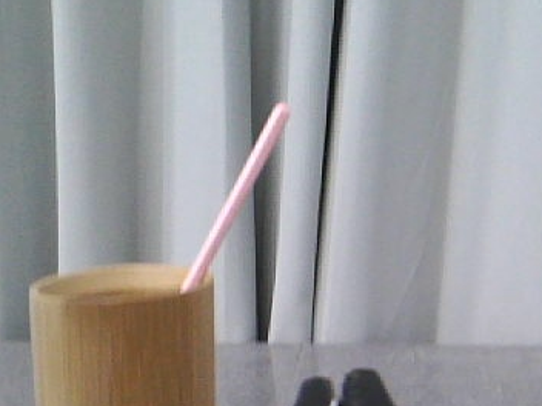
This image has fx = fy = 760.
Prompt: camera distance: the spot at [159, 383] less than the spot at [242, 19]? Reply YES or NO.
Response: YES

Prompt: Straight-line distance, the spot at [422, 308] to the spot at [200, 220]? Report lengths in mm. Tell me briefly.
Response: Roughly 231 millimeters in a straight line.

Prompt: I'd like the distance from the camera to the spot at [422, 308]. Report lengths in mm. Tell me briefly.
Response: 731 millimeters or so.

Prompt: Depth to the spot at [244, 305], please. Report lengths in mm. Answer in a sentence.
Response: The camera is 718 millimeters from the spot at [244, 305].

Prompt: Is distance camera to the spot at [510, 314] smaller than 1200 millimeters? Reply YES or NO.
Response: YES

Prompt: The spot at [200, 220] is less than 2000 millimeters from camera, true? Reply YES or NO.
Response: YES

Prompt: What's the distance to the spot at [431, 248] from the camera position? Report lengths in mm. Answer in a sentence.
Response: That's 728 millimeters.

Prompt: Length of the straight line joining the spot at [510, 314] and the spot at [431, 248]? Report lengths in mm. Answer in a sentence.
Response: They're about 97 millimeters apart.

